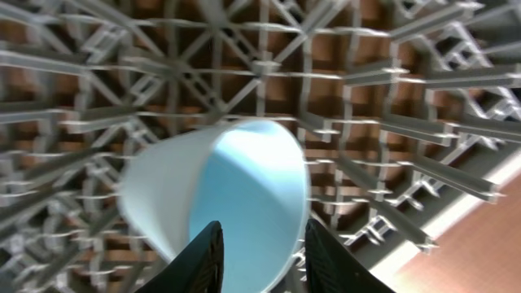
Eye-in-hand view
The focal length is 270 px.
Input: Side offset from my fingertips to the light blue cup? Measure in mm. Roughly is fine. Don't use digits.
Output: Left twenty-one millimetres
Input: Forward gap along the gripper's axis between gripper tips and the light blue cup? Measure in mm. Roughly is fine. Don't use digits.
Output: Sixty-three millimetres
